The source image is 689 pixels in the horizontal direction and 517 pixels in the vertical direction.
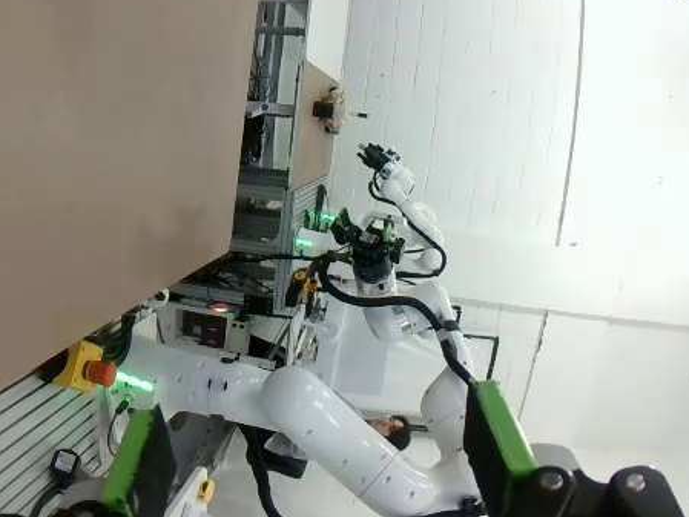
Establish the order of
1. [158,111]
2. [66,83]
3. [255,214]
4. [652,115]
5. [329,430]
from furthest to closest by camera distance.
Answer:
[652,115]
[255,214]
[329,430]
[158,111]
[66,83]

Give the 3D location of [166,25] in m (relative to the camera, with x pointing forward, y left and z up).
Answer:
(0.675, 0.236, 0.315)

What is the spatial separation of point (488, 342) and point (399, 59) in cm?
251.2

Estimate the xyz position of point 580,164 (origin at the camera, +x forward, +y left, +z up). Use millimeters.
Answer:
(4271, -1962, 764)

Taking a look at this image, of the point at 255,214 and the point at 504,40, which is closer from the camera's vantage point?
the point at 255,214

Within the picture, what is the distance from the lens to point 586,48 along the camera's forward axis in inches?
162.11

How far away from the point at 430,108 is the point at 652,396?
3.23 meters

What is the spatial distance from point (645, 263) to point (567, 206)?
34.03 inches

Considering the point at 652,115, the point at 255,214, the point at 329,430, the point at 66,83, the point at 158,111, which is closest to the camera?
the point at 66,83

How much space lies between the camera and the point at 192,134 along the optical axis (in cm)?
84.7

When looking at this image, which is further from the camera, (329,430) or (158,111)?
(329,430)

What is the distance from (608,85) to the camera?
413.4 centimetres

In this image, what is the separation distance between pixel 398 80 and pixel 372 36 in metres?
0.44

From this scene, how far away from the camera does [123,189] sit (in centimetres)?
65.2

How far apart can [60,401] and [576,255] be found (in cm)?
433.5

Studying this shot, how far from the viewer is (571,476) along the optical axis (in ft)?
0.35

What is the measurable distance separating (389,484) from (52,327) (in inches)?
23.42

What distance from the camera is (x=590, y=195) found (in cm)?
429.4

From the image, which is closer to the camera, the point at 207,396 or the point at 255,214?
the point at 207,396

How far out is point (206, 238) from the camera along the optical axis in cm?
99.1

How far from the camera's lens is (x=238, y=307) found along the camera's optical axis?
3003mm

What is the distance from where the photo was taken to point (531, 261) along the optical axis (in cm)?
447.6

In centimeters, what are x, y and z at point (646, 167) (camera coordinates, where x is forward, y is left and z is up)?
(416.4, -255.3, 74.9)
